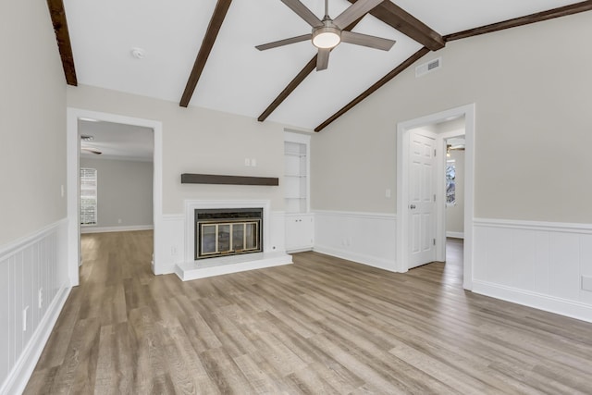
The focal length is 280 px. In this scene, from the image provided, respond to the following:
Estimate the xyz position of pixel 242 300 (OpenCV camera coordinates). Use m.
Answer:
(-0.58, 1.11, 3.04)

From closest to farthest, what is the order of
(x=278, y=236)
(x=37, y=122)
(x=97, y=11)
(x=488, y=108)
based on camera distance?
(x=37, y=122), (x=97, y=11), (x=488, y=108), (x=278, y=236)

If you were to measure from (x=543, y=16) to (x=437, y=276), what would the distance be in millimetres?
3160

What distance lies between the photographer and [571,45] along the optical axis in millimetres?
2646

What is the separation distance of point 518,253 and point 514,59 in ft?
6.75

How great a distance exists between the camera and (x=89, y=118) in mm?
3586

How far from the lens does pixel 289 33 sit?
3.21 meters

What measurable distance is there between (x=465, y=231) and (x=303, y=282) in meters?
2.08

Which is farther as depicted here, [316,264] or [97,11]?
[316,264]

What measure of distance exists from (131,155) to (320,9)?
7.95m

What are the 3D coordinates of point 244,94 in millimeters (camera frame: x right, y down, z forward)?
(-772, -1543, 4215)

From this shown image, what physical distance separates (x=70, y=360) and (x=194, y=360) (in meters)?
0.85

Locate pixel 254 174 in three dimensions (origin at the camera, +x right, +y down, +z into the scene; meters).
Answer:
(-0.71, -0.40, 4.86)

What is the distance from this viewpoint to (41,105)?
2229mm

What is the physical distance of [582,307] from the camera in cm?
258

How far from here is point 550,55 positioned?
9.05 feet

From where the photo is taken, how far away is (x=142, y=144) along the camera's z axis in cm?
688

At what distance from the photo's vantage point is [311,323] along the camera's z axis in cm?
248

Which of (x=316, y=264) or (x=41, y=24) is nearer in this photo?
(x=41, y=24)

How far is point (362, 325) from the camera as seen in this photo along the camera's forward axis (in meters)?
2.45

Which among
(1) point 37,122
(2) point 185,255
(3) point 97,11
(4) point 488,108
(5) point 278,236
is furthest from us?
(5) point 278,236

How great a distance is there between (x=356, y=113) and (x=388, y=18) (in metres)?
1.85

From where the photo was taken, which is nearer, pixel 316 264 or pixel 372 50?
pixel 372 50
